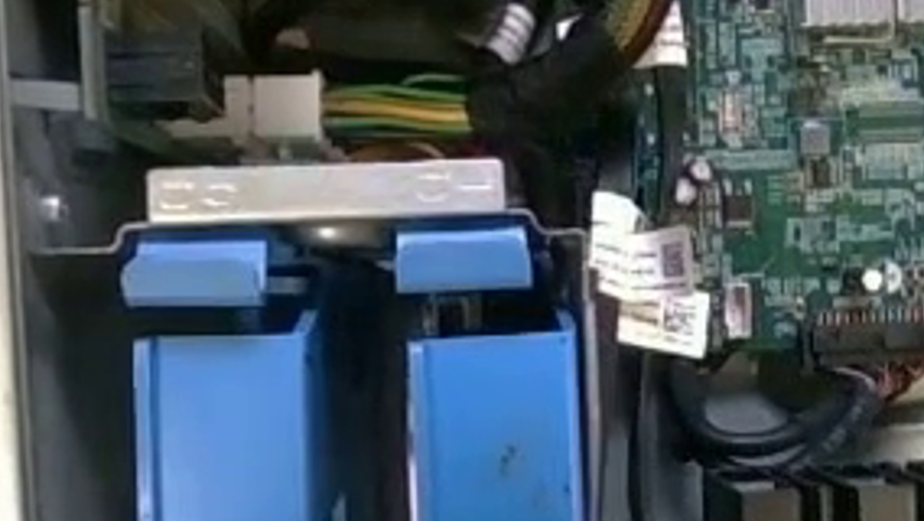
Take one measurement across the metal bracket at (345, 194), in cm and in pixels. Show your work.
True size ≈ 4.4 cm
Opposite edges: (147, 198), (505, 191)
Apparent size = √((505 − 147)² + (198 − 191)²) = 358 px
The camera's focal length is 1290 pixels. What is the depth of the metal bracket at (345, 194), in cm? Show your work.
Distance = focal length × true size / apparent size = 1290 × 4.4 / 358 = 15.9 cm
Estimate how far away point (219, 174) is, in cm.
15.9
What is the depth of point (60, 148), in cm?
16.4
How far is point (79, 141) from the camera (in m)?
0.17
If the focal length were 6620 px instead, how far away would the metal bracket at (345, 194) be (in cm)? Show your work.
Distance = focal length × true size / apparent size = 6620 × 4.4 / 358 = 81.4 cm
